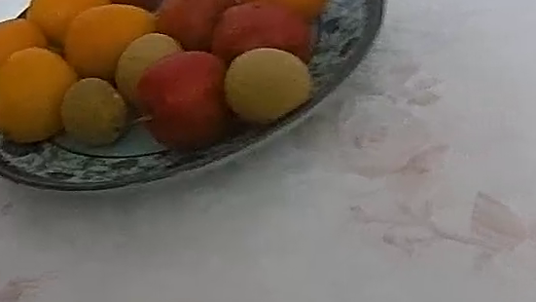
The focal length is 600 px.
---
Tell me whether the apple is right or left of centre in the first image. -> Left.
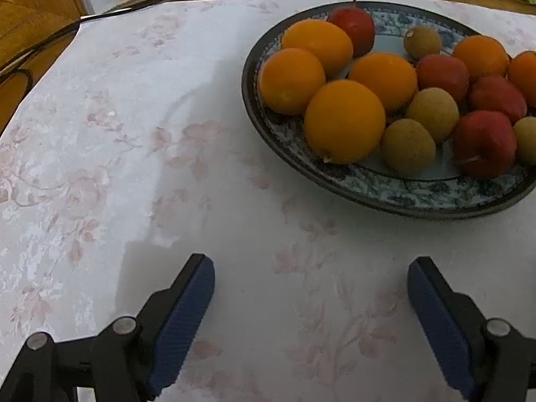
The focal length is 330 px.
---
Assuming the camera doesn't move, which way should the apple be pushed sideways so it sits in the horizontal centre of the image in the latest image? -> Left.
